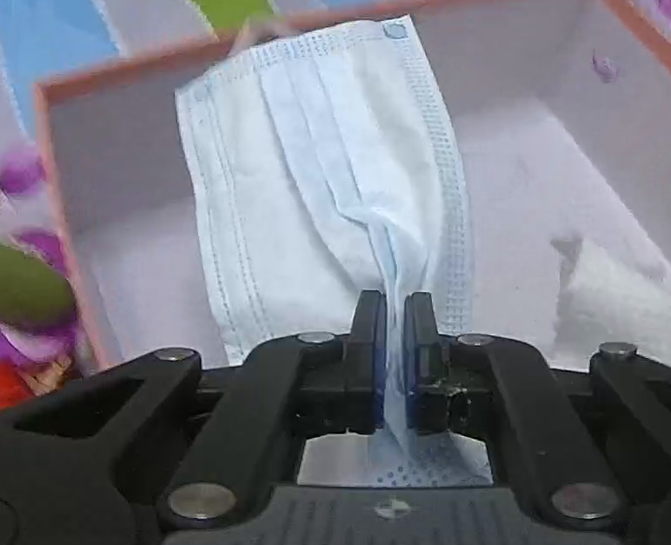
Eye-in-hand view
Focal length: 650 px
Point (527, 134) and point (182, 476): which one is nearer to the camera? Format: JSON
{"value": "point (182, 476)"}
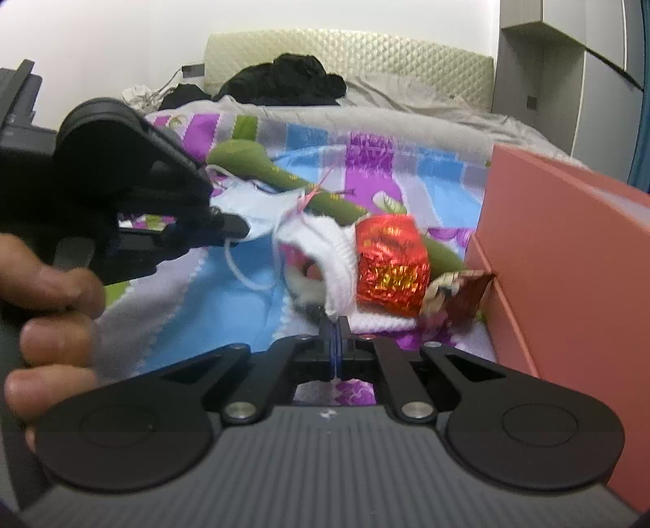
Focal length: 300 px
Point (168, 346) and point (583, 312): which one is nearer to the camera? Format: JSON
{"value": "point (583, 312)"}
